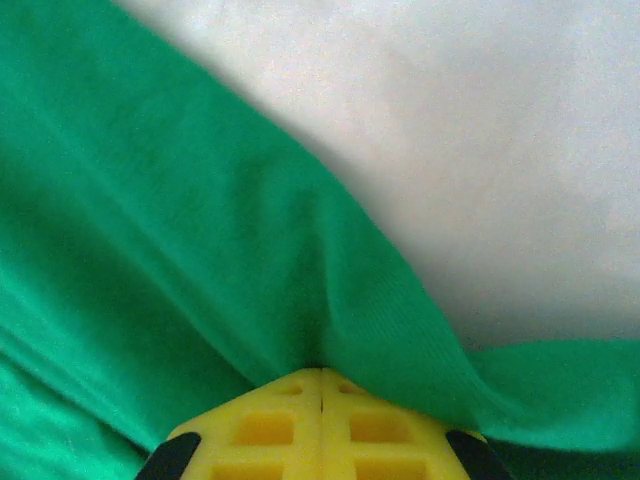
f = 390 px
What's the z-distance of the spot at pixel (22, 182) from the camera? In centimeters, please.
9.5 centimeters
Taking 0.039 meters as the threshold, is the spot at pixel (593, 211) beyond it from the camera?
yes
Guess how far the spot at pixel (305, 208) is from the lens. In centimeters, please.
7.9 centimeters
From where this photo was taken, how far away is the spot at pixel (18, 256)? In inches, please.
3.8 inches
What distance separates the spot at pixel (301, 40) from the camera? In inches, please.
2.6 inches
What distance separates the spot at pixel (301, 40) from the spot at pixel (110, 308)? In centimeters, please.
7.8 centimeters
